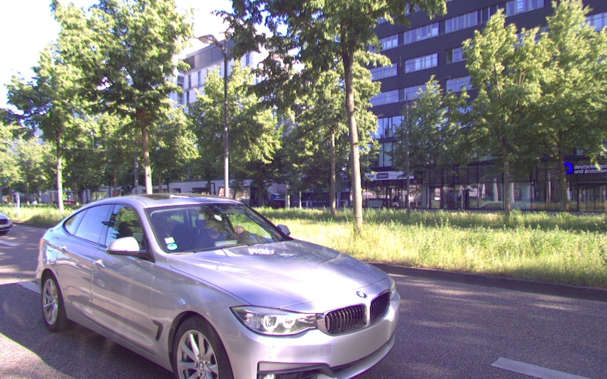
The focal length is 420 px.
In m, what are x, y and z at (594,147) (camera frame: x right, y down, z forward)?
(18.01, -2.52, 25.58)

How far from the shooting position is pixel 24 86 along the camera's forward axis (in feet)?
74.4

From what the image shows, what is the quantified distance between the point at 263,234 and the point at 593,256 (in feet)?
18.5

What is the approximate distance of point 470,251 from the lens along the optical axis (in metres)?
8.05

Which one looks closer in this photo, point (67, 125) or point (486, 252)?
point (486, 252)

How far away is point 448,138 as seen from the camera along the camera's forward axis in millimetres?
33470

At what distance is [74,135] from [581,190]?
141 ft

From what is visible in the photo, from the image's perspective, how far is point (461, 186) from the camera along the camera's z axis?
164ft

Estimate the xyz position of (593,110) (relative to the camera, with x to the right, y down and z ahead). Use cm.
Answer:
(1699, -447, 2418)

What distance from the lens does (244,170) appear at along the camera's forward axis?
44.9 meters

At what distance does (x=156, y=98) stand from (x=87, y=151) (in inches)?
1617

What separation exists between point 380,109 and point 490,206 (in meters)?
16.9

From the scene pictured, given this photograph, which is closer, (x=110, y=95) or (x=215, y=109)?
(x=110, y=95)

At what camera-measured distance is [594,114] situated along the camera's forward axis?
24.1 meters

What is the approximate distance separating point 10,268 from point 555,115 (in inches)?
745

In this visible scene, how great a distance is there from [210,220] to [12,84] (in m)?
23.2

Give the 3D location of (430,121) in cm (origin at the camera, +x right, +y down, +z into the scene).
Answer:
(985, -512, 3231)

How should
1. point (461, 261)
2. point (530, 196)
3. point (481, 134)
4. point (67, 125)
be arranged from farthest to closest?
point (530, 196) > point (67, 125) > point (481, 134) > point (461, 261)

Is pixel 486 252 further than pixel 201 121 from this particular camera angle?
No

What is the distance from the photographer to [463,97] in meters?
18.3

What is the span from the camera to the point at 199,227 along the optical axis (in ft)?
15.6

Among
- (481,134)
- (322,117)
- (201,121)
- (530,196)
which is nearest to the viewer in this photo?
(481,134)

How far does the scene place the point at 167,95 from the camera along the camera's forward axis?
15946 millimetres
